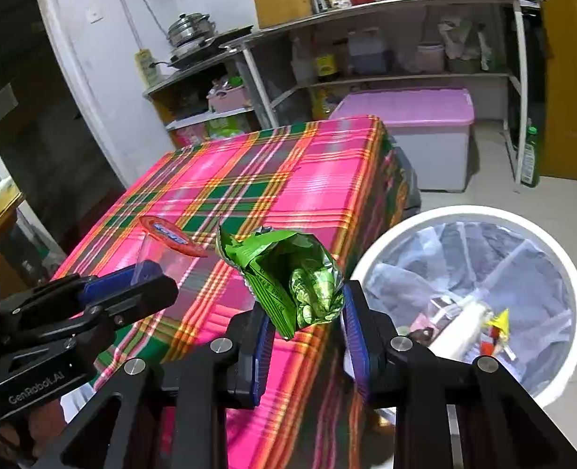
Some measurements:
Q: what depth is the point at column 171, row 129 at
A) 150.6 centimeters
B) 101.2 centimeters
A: A
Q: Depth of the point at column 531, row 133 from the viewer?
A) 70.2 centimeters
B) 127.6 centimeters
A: A
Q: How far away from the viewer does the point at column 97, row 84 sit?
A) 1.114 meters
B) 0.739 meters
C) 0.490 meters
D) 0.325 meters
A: A
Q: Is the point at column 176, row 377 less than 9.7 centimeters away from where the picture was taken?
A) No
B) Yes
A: B
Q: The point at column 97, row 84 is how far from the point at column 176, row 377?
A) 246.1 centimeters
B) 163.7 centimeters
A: B
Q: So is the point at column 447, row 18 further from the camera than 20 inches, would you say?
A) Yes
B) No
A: A
